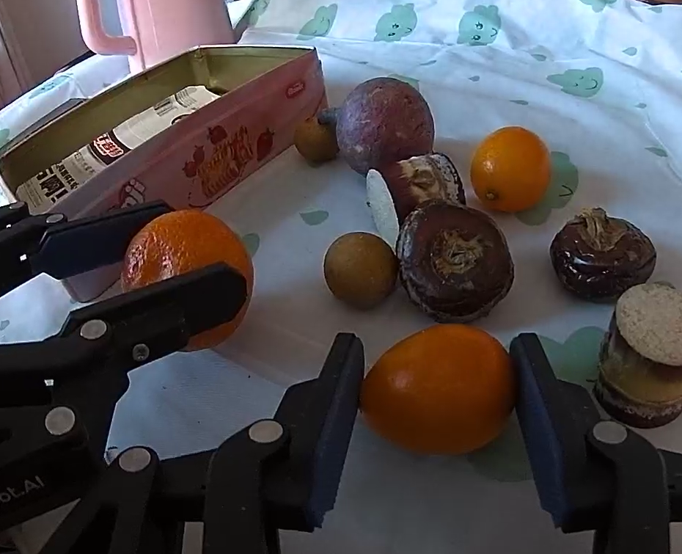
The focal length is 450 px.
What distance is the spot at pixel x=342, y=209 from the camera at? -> 206 mm
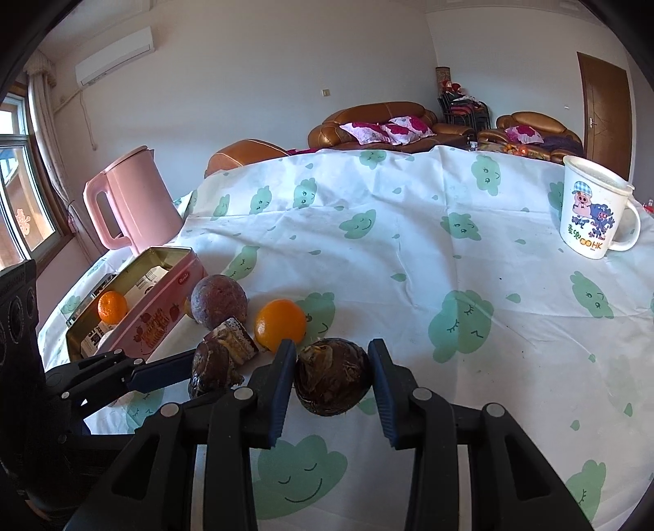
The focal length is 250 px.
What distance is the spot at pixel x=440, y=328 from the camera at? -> 159 mm
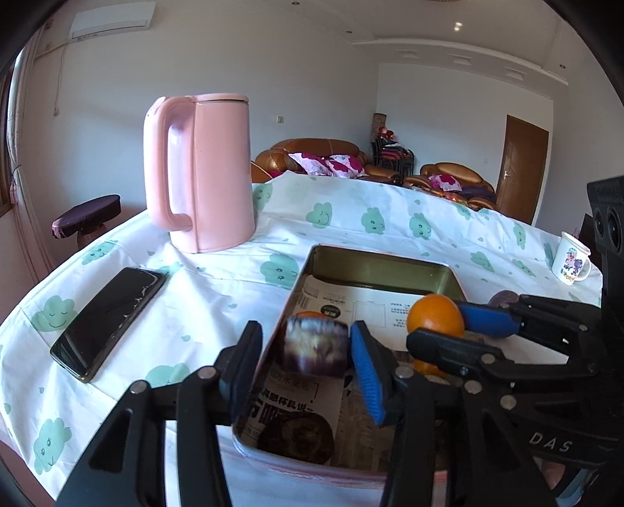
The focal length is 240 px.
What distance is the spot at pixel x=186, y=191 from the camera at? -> 261 mm
